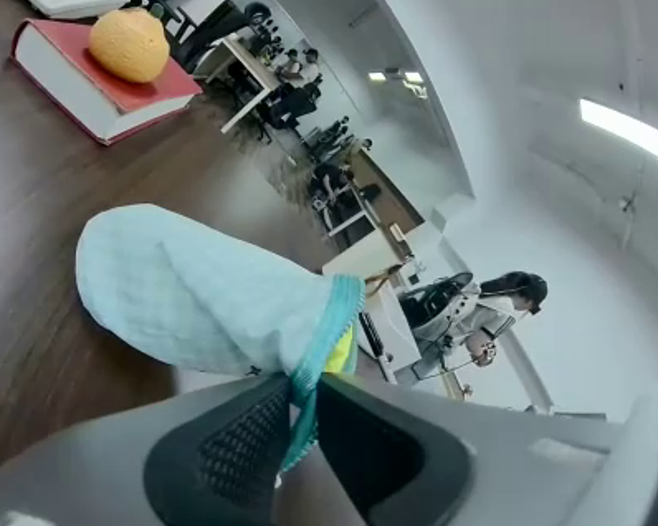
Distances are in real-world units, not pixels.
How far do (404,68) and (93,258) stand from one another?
5.702 m

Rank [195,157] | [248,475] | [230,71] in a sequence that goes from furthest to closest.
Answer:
[230,71] → [195,157] → [248,475]

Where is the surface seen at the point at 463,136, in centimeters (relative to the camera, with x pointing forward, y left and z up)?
(265.0, -166.2, 151.6)

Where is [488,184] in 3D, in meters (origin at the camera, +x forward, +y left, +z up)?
(3.095, -2.241, 1.073)

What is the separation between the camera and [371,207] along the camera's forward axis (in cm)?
454.3

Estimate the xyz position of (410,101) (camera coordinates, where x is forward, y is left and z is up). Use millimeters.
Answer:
(4785, -1861, 3525)

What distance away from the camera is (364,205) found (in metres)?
4.072

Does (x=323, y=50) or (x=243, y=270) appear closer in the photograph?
(x=243, y=270)

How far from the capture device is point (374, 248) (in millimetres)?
482

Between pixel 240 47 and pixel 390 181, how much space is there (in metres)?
3.417

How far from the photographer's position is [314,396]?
0.107 metres

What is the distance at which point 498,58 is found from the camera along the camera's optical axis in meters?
2.049

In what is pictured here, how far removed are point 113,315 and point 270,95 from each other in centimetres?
423.3

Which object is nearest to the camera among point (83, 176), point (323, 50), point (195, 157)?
point (83, 176)

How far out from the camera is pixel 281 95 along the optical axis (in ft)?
10.938

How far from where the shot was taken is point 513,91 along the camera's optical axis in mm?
2301

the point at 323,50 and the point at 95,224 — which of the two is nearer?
the point at 95,224

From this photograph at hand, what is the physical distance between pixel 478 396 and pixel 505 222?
84.32 inches

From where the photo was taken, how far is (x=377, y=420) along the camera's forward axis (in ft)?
0.236

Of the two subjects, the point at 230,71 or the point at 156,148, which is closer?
the point at 156,148

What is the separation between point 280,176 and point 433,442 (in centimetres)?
371.9

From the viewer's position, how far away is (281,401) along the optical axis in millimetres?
99

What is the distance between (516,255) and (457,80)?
210.6cm
